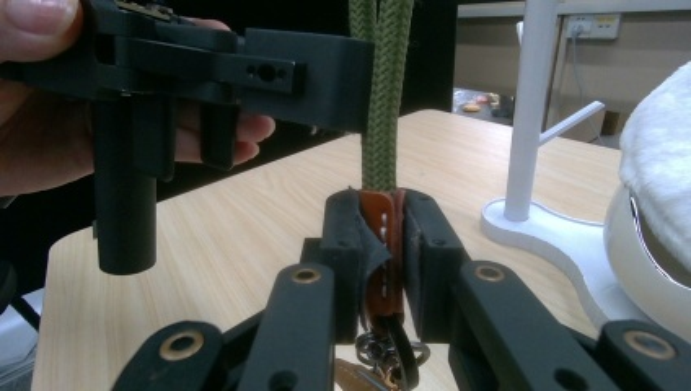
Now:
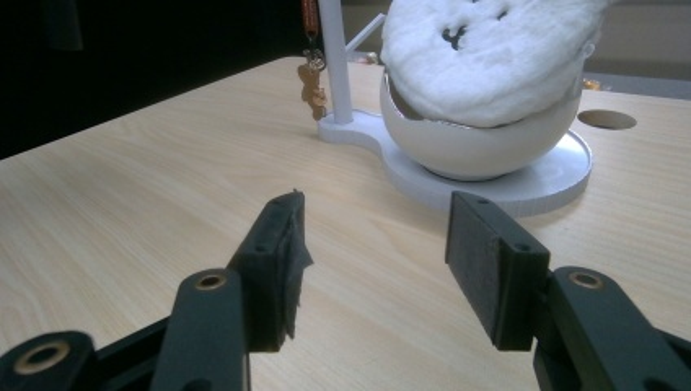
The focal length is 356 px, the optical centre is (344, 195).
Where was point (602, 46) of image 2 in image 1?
out of view
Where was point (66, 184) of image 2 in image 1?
[212, 242]
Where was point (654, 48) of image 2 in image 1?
out of view
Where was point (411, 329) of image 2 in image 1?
out of view
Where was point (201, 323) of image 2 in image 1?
on the gripper
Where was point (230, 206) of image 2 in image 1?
hidden
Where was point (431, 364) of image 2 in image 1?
out of view
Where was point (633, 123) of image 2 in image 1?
out of view
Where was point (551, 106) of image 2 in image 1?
out of view
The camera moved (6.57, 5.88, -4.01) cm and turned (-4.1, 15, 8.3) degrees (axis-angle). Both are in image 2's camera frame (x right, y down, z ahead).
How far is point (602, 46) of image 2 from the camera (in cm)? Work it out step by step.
Match in image 1: out of view, so can't triangulate
Depth by eye: about 124.8 cm
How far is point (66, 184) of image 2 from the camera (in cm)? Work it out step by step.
Match in image 1: (212, 242)
Lens distortion: small
With the camera's turn undone = (212, 242) rotated by (4.1, -15, -8.3) degrees = (102, 250)
Disparity in y = 250 - 184 = 66 px
Pixels from centre = 250 - 195 = 55 px
Depth = (focal length * move down - pixels from centre * move ahead) / disparity = (356 * 5.88 - 55 * (-4.01)) / 66 = (2093.28 - (-220.55)) / 66 = 2313.83 / 66 = 35.1 cm
